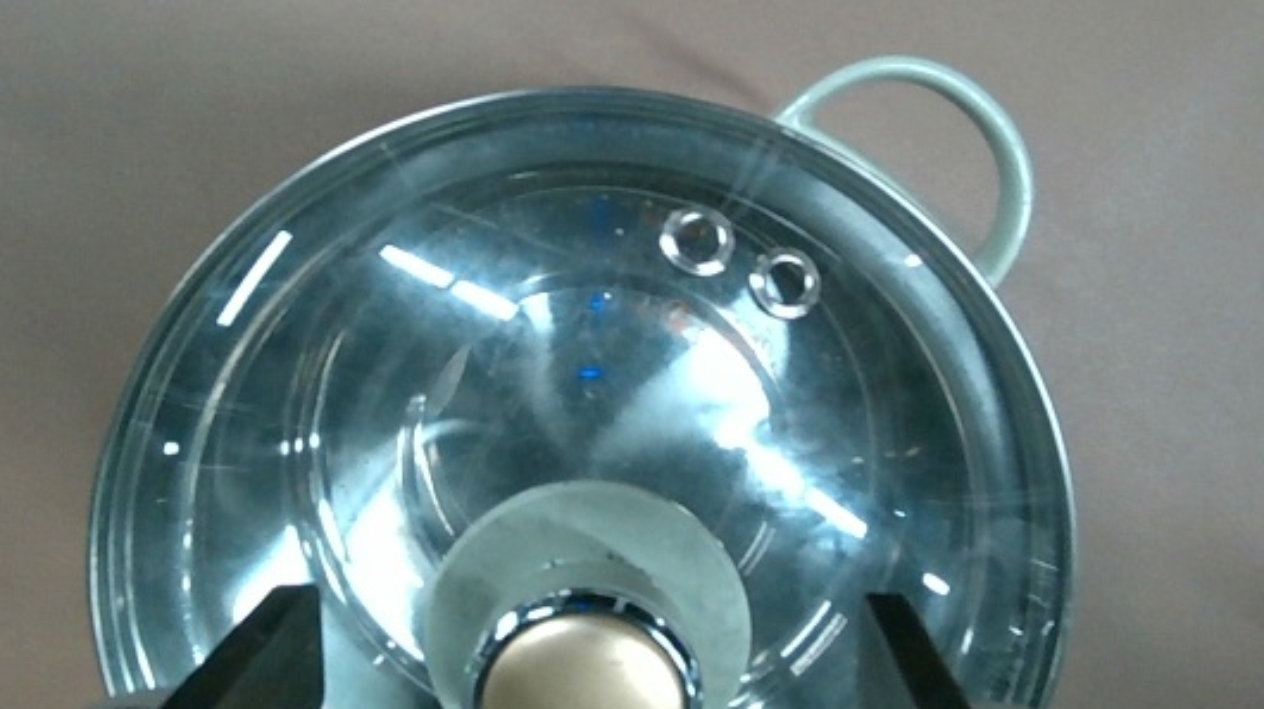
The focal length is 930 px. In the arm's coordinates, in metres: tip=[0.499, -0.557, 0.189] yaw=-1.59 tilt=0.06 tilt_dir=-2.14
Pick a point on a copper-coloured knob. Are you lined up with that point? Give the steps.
Copper-coloured knob: pixel (586, 698)
Where the gripper would land: (592, 631)
Gap right in the image ~ -0.001 m
Gap up in the image ~ -0.013 m
Image right, in the arm's axes = (cos(yaw), sin(yaw)) = (cos(-1.59), sin(-1.59)) = (-0.019, -1.000)
Image up, in the arm's axes = (-sin(yaw), cos(yaw)) = (1.000, -0.019)
Move = gap right * image right + gap up * image up = -0.001 * (-0.019, -1.000) + (-0.013) * (1.000, -0.019) = (-0.013, 0.001) m
Goal = tip + move = (0.499, -0.557) + (-0.013, 0.001) = (0.486, -0.556) m
Length of the move = sqrt((-0.013)**2 + 0.001**2) = 0.013 m
Lined up (within 0.02 m)? 0.013 < 0.02, so yes
